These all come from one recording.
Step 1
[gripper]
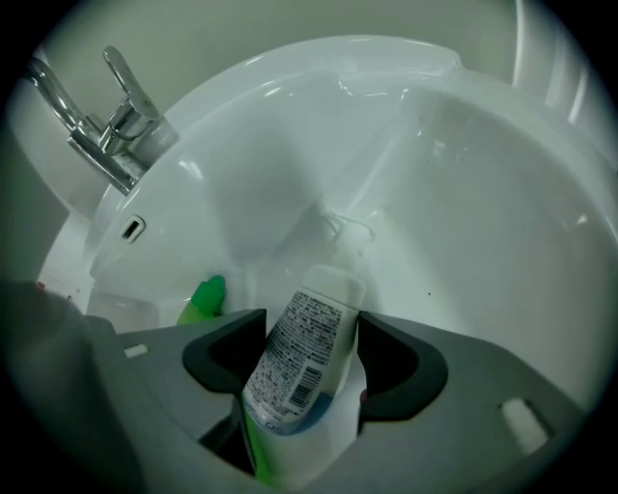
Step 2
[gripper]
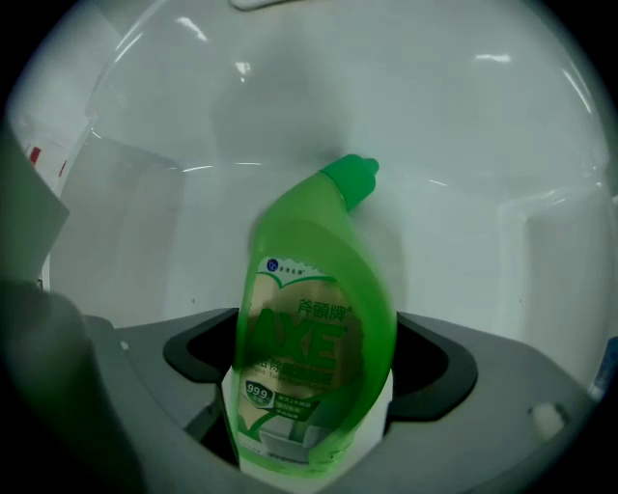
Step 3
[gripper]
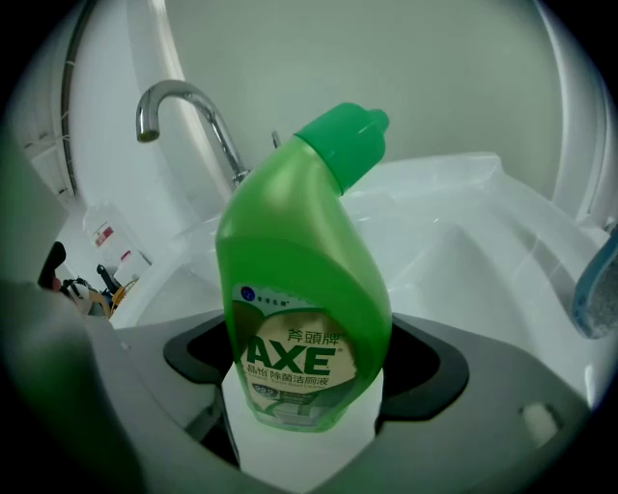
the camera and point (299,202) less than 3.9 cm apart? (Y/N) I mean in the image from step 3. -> N
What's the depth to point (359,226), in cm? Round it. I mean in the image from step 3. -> It's roughly 20 cm from the lens.
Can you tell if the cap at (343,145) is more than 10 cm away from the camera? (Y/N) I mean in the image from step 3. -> N
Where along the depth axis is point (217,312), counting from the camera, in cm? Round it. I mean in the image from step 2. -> The camera is 8 cm from point (217,312).
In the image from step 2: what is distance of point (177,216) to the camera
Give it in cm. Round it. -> Approximately 12 cm.
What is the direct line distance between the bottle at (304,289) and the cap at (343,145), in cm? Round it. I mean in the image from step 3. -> Somewhere around 8 cm.
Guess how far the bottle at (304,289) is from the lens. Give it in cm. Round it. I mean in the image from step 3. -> Somewhere near 7 cm.
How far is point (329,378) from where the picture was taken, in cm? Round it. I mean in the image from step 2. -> About 6 cm.
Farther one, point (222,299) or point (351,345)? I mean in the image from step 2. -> It's point (222,299).
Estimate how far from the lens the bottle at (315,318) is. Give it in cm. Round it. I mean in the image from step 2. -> It's about 7 cm away.
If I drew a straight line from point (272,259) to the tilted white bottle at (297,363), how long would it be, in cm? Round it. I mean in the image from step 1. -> Looks like 10 cm.
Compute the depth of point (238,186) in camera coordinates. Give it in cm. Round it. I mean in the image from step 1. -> The camera is 11 cm from point (238,186).
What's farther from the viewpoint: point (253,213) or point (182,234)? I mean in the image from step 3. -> Farther: point (182,234)
